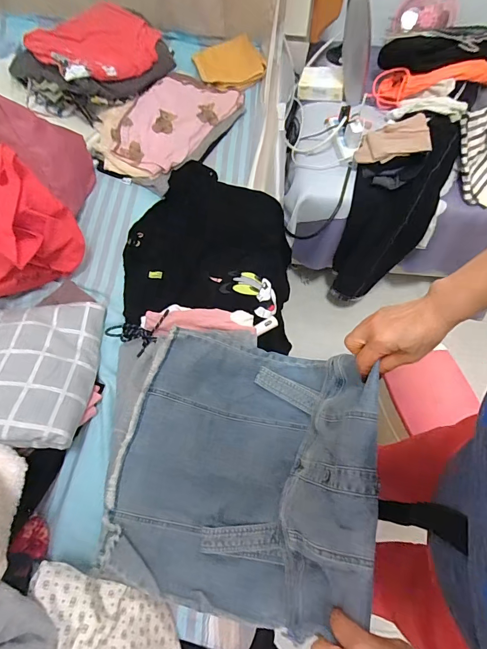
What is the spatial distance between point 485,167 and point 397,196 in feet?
0.859

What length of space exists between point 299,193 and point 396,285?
563mm

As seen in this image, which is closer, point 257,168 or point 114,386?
point 114,386

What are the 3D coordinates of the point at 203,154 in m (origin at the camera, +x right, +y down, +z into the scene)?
(-0.109, -0.457, 0.978)

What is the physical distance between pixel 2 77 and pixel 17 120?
39.2 cm

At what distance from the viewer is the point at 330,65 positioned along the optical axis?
118.3 cm

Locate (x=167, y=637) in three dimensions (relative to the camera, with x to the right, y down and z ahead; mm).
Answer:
(-114, 469, 551)

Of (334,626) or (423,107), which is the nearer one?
(334,626)

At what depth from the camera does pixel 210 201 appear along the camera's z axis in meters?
0.939

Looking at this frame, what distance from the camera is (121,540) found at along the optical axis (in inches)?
21.77

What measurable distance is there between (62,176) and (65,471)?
636 mm

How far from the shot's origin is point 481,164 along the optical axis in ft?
3.409

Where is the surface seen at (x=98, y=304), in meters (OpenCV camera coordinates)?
(-0.312, -0.042, 0.780)

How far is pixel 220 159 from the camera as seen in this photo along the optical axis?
3.262 feet

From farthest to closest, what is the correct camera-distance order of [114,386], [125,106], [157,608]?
[125,106] > [114,386] > [157,608]

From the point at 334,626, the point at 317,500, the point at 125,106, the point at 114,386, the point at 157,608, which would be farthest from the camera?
the point at 125,106

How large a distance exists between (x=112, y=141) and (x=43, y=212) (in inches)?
13.99

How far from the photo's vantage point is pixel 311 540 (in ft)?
1.519

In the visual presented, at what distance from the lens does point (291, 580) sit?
0.510 m

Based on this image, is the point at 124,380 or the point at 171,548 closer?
the point at 171,548

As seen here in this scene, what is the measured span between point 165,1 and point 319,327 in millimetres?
1164

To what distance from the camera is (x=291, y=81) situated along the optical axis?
1.193 meters

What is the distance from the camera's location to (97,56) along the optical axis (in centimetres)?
100.0
